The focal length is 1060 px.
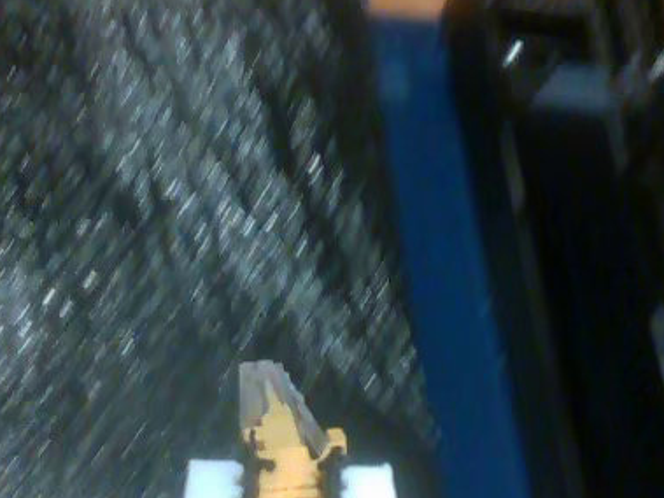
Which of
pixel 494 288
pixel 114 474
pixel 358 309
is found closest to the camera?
pixel 114 474

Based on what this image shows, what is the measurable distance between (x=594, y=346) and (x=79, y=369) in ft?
0.890

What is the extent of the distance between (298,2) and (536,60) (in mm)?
152

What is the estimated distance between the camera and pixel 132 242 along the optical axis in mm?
490

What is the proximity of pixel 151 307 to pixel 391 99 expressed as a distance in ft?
0.661

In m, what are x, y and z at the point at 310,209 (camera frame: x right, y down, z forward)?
(-0.011, -0.020, 0.534)

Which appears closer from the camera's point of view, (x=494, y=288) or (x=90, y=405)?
(x=90, y=405)

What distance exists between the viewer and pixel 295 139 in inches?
21.25

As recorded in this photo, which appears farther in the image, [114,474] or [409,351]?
[409,351]

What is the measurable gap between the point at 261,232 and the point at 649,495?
0.231m

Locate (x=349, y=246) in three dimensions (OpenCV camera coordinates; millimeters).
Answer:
(9, -1, 539)

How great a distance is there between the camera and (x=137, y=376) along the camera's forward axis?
476 millimetres

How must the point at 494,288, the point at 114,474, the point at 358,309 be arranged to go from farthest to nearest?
the point at 494,288, the point at 358,309, the point at 114,474

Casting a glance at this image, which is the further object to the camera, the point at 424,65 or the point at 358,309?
the point at 424,65

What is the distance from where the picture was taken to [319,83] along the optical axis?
55.4 centimetres

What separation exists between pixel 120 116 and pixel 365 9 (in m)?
0.156

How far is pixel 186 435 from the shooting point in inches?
18.84

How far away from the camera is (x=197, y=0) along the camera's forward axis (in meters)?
0.534

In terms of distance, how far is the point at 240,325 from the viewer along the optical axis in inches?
19.84

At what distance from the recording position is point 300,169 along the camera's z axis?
0.537m

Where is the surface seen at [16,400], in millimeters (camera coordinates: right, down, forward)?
(-134, 64, 450)

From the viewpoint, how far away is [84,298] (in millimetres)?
474

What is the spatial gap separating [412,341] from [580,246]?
0.119 meters
